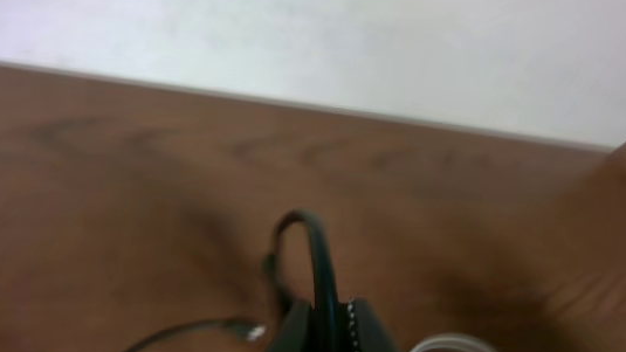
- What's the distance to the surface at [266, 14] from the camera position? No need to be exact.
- 448 millimeters
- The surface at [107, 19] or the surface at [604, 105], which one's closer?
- the surface at [107, 19]
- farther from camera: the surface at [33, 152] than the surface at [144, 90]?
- no
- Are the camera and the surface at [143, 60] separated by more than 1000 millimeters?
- no
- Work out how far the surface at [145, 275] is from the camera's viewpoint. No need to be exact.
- 347 millimeters
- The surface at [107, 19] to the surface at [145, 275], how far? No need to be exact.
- 278 millimeters
